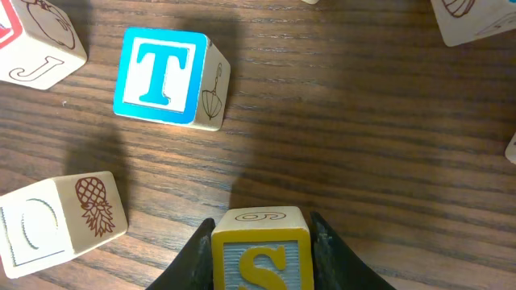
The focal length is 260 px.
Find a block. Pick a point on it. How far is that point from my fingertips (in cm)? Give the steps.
Where the fingertips would meet: at (254, 239), depth ≈ 9.5 cm
Block: at (63, 217), depth ≈ 9.0 cm
Ahead = object depth - fingertip depth = 9.0 - 9.5 = -0.5 cm
Right of the fingertips ≈ -6.7 cm
Down from the fingertips ≈ -0.9 cm
Distance = √(ahead² + right² + down²) = √((-0.5)² + (-6.7)² + (-0.9)²) = 6.8 cm
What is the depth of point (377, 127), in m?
0.10
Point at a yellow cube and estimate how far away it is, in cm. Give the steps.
Location: (260, 236)
Opposite edges: (212, 248), (310, 248)
Size in the image = 310 - 212 = 98 px
Actual size ≈ 2.9 cm
Distance from the camera = focal length × actual size / size in the image = 260 × 2.9 / 98 = 7.7 cm
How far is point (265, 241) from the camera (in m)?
0.08
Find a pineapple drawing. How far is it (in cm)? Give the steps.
Location: (90, 188)
Opposite edges: (87, 177), (103, 233)
Size in the image = √((103 - 87)² + (233 - 177)²) = 58 px
Actual size ≈ 2.3 cm
Distance from the camera = focal length × actual size / size in the image = 260 × 2.3 / 58 = 10.3 cm
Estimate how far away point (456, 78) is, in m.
0.10
